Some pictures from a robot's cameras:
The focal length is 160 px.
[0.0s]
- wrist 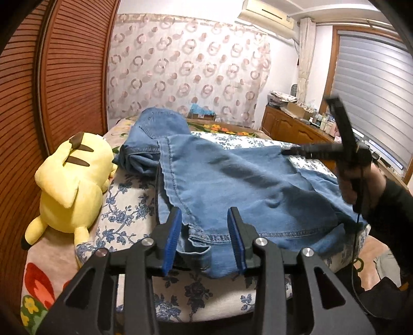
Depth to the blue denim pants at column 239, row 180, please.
25.6 centimeters.
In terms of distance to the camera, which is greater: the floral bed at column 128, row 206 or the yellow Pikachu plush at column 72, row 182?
The yellow Pikachu plush.
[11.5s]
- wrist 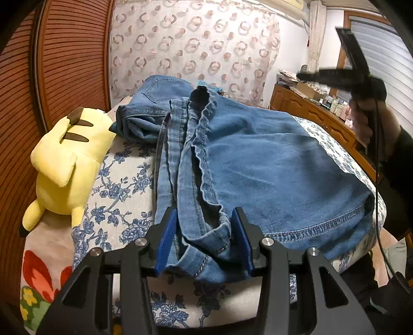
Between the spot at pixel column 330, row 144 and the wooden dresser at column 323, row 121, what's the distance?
123.8 centimeters.
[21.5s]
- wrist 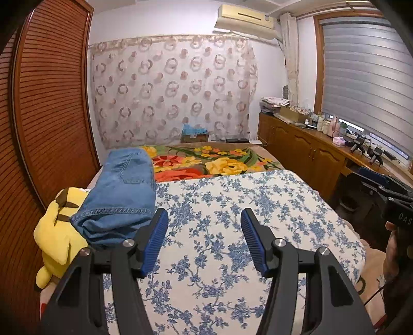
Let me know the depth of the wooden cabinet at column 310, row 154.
136.5 centimeters.
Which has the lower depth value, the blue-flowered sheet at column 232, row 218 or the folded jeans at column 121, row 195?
The folded jeans.
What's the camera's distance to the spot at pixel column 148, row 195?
32.6 centimeters.
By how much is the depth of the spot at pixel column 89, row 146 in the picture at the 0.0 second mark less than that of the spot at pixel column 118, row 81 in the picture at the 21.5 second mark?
111.3 centimeters.
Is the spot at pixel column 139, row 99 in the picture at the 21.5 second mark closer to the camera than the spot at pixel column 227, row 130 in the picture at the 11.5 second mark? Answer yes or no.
No.
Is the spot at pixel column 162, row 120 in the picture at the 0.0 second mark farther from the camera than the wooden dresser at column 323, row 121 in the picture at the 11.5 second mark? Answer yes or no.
No.
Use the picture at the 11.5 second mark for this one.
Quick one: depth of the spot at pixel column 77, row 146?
34.6 centimeters.
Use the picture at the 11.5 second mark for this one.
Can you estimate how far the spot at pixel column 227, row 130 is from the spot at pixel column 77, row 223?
39.7 centimeters.
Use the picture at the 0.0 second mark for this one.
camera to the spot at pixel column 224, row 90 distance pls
198.1 centimeters.
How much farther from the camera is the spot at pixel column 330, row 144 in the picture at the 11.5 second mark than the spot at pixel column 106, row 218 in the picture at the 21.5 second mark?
15.6 centimeters.
